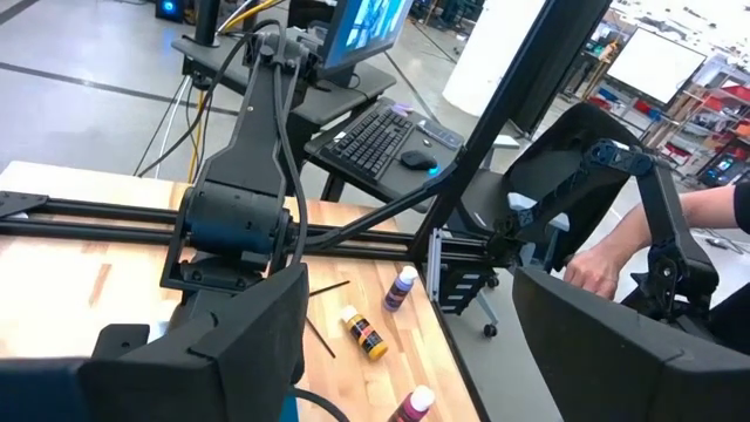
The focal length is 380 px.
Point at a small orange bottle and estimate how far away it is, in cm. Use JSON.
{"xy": [370, 341], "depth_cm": 62.4}
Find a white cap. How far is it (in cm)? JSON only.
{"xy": [423, 396], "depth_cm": 50.4}
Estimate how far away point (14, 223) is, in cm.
56.8
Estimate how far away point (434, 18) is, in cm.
554.1
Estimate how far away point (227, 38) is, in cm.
110.3
